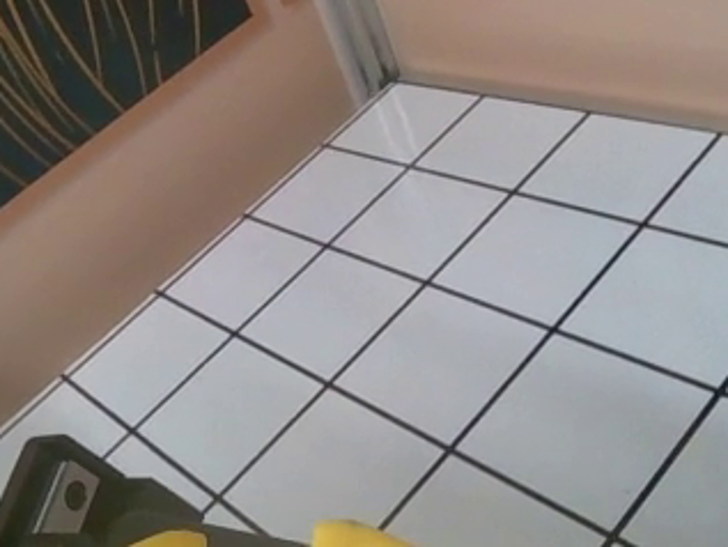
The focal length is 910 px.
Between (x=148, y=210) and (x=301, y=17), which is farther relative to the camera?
(x=301, y=17)

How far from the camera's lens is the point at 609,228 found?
1.998 ft

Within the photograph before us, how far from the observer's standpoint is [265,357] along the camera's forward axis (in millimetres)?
622

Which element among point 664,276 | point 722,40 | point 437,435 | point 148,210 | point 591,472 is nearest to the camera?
point 591,472

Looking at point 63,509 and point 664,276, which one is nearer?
point 63,509

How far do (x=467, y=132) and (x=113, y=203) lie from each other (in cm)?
29.8

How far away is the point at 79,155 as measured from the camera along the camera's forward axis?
713mm

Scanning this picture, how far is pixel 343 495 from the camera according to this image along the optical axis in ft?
1.696

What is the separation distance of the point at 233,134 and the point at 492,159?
244mm

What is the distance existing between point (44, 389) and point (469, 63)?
46.1cm

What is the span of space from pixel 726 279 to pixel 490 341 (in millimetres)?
137

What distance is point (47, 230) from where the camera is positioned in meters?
0.710

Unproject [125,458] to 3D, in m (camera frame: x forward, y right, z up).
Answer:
(0.592, -0.159, -0.123)

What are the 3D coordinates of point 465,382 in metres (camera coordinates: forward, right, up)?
(0.551, 0.058, -0.064)

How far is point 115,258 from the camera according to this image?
0.760 metres

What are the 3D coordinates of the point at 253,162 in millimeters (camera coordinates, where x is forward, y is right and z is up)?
(831, -103, 103)

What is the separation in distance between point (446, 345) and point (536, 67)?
306mm

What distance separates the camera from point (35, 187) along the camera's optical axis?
692 mm

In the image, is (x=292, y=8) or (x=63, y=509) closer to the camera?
(x=63, y=509)

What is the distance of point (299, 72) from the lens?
84.9cm

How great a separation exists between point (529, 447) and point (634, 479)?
0.185ft

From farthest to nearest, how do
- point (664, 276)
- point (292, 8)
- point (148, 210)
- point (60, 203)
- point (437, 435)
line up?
1. point (292, 8)
2. point (148, 210)
3. point (60, 203)
4. point (664, 276)
5. point (437, 435)

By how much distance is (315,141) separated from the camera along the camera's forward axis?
2.688 ft
